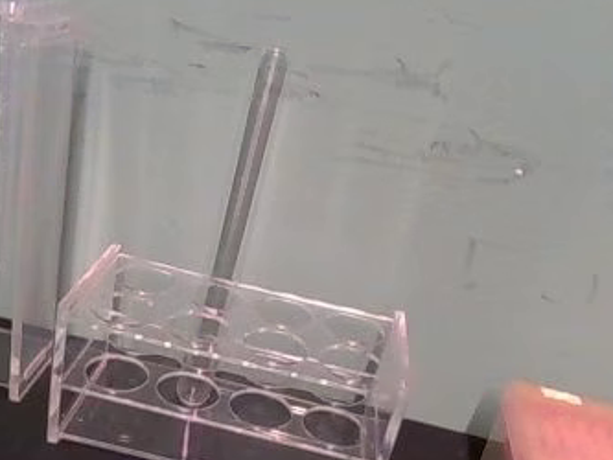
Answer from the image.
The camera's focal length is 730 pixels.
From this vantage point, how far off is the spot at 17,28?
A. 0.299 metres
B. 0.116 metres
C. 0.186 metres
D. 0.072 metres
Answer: A. 0.299 metres
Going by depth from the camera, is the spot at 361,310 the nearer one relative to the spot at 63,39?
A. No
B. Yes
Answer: A. No
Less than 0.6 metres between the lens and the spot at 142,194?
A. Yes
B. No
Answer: A. Yes
